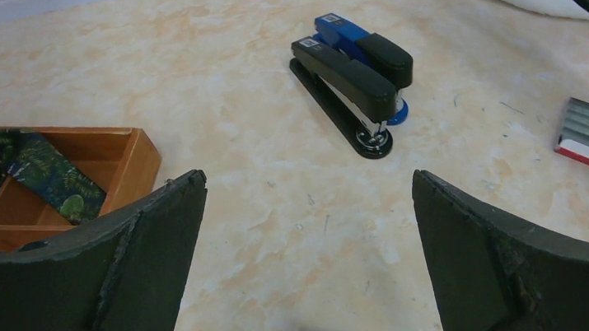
- the black stapler located at (354, 94) side relative to gripper (left/right): right
- the blue stapler located at (366, 47) side relative to gripper (left/right): right
- gripper advance to level with the black stapler located at (354, 94): 5.4 in
- TCP approach distance the blue stapler located at (366, 47): 7.5 in
